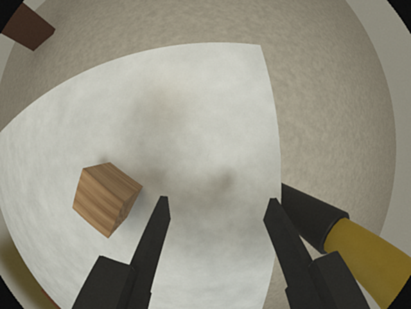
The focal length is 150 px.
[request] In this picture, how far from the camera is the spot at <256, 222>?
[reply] Roughly 16.8 centimetres.
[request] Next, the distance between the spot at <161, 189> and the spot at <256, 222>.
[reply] My estimate is 12.5 centimetres.
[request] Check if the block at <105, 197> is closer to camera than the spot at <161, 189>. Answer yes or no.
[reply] Yes.
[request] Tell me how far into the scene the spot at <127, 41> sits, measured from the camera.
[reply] Somewhere near 86.6 centimetres.
